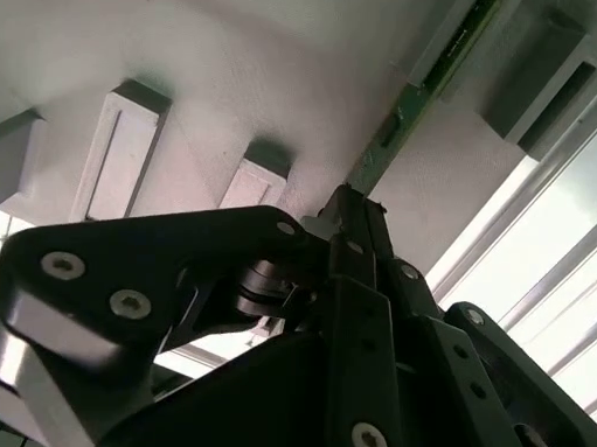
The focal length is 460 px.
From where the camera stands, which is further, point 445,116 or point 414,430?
point 445,116

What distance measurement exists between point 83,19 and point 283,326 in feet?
0.385

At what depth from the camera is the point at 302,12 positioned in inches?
5.81

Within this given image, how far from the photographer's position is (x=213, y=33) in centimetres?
15.2

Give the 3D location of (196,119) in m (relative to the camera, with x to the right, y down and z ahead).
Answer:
(-0.036, -0.036, 0.166)

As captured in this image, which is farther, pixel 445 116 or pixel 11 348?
pixel 445 116

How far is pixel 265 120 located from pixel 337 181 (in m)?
0.034

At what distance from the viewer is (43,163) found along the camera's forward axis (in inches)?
7.05

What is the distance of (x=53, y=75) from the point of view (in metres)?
0.162

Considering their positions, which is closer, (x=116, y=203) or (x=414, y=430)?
(x=414, y=430)

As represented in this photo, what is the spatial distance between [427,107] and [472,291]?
0.096 meters

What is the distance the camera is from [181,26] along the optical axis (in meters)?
0.151

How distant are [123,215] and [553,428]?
0.159 meters

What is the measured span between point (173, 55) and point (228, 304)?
9.1cm

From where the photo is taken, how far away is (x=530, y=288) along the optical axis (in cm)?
20.3

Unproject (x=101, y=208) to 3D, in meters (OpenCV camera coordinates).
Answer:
(-0.073, -0.006, 0.176)

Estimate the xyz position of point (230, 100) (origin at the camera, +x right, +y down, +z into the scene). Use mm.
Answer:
(-23, -42, 162)

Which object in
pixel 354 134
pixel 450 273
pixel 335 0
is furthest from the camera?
pixel 450 273

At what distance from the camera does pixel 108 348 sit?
6.8 cm

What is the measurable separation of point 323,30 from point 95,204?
0.337ft

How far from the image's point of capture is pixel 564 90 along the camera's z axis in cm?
13.5

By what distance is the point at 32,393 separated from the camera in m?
0.074

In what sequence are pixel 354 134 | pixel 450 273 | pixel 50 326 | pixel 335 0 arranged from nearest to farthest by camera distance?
pixel 50 326 → pixel 335 0 → pixel 354 134 → pixel 450 273
